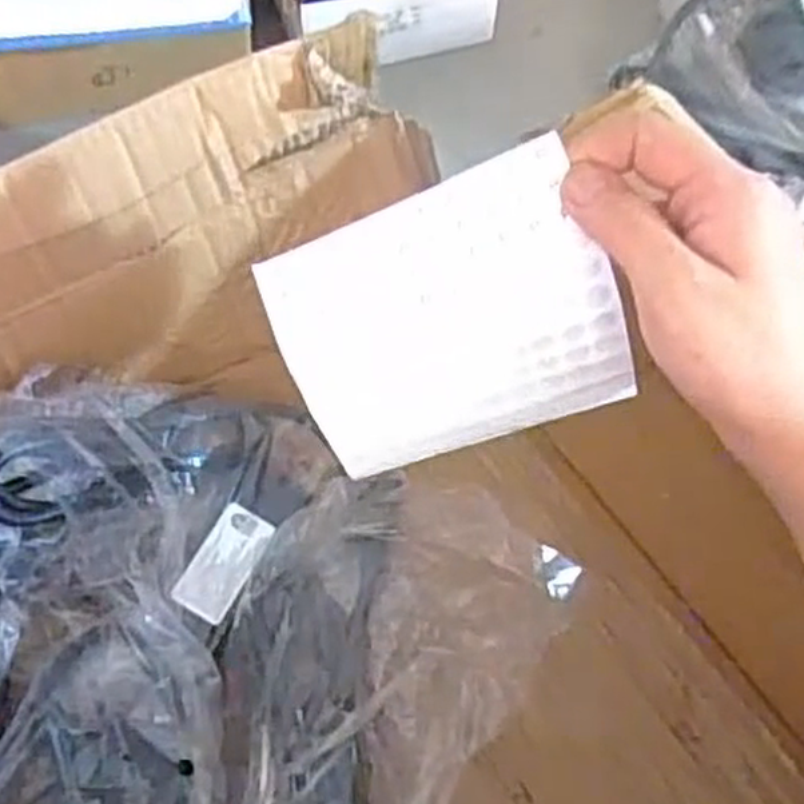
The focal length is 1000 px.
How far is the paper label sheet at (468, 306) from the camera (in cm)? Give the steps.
Edge pixels: (293, 384), (607, 257)
Real size ≈ 13.5 cm
Size in pixels = √((607 - 293)² + (384 - 257)²) = 339 px
Depth = focal length · real size / size in pixels = 1000 · 13.5 / 339 = 39.8 cm
